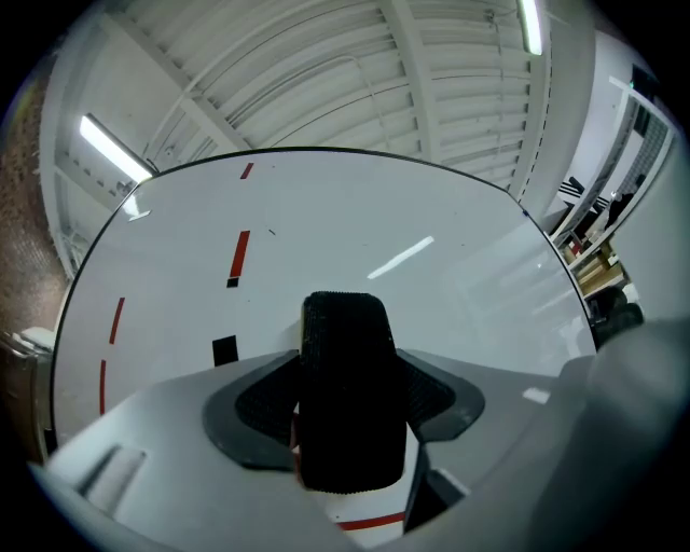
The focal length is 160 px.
camera-to-black eraser near column 343, row 366 distance: 9 cm
the whiteboard near column 452, row 268 distance to camera: 17 cm
the whiteboard near column 452, row 268 distance from the black eraser near column 343, row 366: 16 cm
spatial distance the point at column 383, row 168 to the point at column 281, row 149: 22 cm
viewer distance to the point at column 294, row 247: 16 cm
farther target (the point at column 284, row 331, the point at column 281, row 149): The point at column 281, row 149
depth reading for the point at column 382, row 194: 23 cm
measured depth of the point at column 383, row 168: 29 cm
